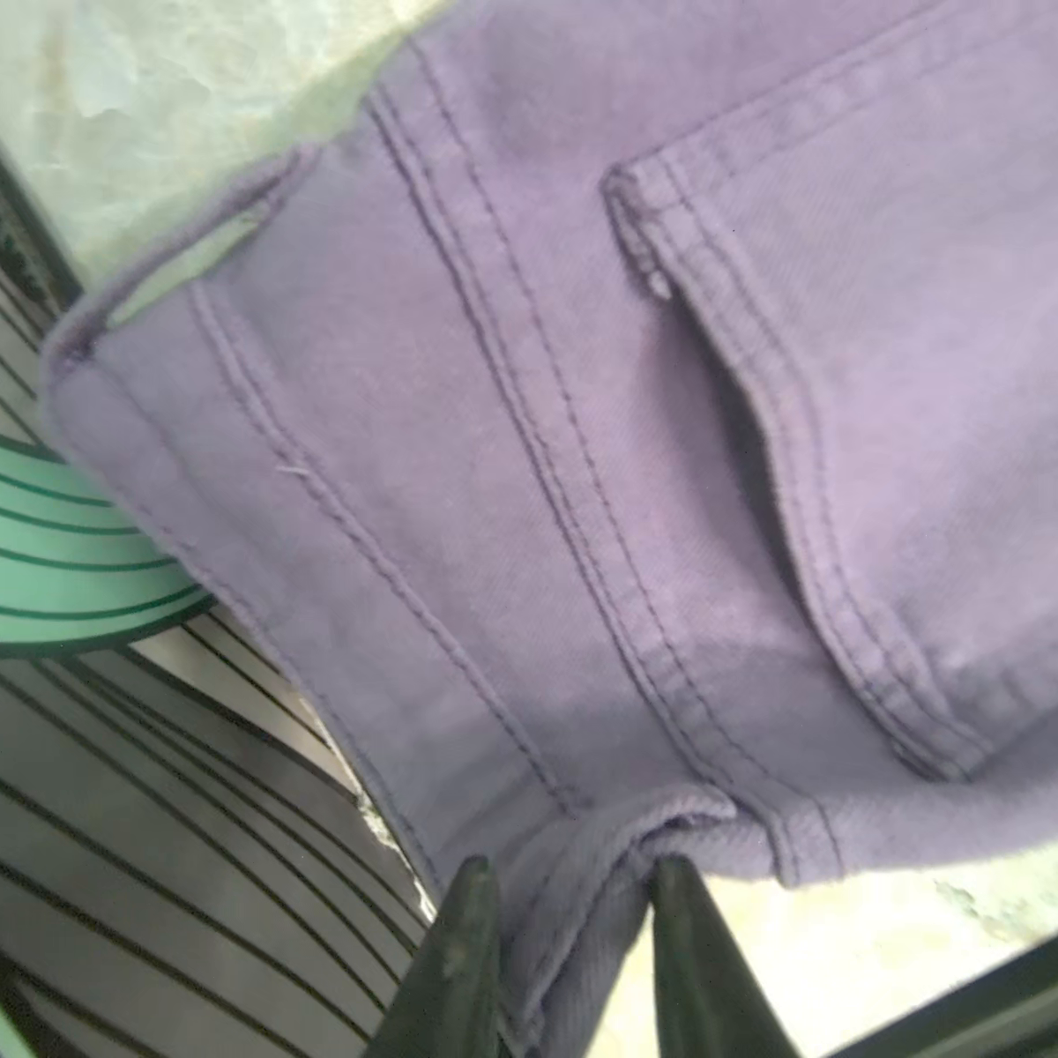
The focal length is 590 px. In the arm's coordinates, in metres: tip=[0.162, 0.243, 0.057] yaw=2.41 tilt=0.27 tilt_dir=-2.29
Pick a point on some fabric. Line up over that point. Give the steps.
Fabric: at (778, 428)
Where the gripper would land: (574, 871)
Error right in the picture ≈ 0.035 m
Error up in the picture ≈ 0.065 m
Picture right, in the arm's axes = (cos(yaw), sin(yaw)) = (cos(2.41), sin(2.41)) = (-0.744, 0.668)
Picture up, in the arm's axes = (-sin(yaw), cos(yaw)) = (-0.668, -0.744)
Move = error right * picture right + error up * picture up = 0.035 * (-0.744, 0.668) + 0.065 * (-0.668, -0.744) = (-0.069, -0.025) m
Goal = tip + move = (0.162, 0.243) + (-0.069, -0.025) = (0.093, 0.218) m
Distance to move = sqrt((-0.069)^2 + (-0.025)^2) = 0.073 m
Lined up before the move (within 0.02 m)? 0.073 >= 0.02, so no
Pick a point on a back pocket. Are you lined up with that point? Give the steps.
Back pocket: at (1008, 255)
Where the gripper would land: (574, 871)
Error right in the picture ≈ 0.077 m
Error up in the picture ≈ 0.094 m
Picture right, in the arm's axes = (cos(yaw), sin(yaw)) = (cos(2.41), sin(2.41)) = (-0.744, 0.668)
Picture up, in the arm's axes = (-sin(yaw), cos(yaw)) = (-0.668, -0.744)
Move = error right * picture right + error up * picture up = 0.077 * (-0.744, 0.668) + 0.094 * (-0.668, -0.744) = (-0.120, -0.018) m
Goal = tip + move = (0.162, 0.243) + (-0.120, -0.018) = (0.042, 0.225) m
Distance to move = sqrt((-0.120)^2 + (-0.018)^2) = 0.121 m
Lined up (within 0.02 m)? 0.121 >= 0.02, so no
